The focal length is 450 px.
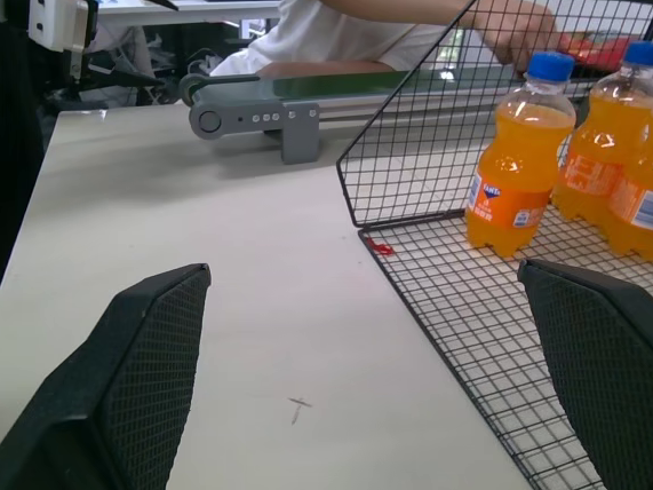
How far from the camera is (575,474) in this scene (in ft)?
0.77

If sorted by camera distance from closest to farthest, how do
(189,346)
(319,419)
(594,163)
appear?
(189,346) < (319,419) < (594,163)

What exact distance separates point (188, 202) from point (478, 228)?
277 millimetres

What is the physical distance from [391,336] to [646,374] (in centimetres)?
25.1

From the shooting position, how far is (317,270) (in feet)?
1.21

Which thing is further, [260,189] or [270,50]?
[270,50]

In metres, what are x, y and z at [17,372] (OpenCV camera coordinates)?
(-0.189, 0.078, 0.271)

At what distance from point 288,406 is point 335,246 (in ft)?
0.56

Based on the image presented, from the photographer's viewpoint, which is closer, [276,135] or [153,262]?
[153,262]

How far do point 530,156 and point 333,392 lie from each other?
0.776 feet

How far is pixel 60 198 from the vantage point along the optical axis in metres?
0.44

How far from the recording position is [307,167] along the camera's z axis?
52.2 centimetres

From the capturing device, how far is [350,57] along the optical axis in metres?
0.93

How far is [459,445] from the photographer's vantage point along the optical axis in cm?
24.4

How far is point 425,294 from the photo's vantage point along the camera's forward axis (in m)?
0.35

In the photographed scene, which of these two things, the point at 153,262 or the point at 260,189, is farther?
the point at 260,189

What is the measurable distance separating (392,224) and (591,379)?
1.168ft

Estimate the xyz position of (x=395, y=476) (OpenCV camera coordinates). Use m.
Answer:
(0.035, 0.118, 0.227)

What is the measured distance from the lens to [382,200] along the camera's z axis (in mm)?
472

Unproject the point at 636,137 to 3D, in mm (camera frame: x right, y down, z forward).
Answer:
(271, -94, 395)

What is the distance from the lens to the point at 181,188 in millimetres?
470

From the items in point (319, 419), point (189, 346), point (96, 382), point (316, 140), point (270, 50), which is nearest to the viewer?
point (96, 382)

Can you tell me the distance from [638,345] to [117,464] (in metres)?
0.08
